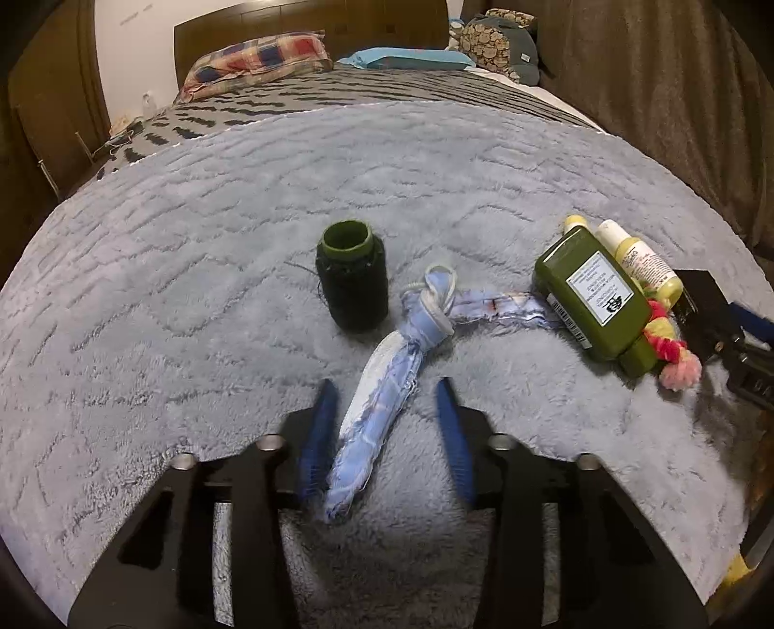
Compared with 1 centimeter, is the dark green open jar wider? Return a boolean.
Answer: True
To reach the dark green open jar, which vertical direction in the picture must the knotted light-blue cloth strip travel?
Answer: Up.
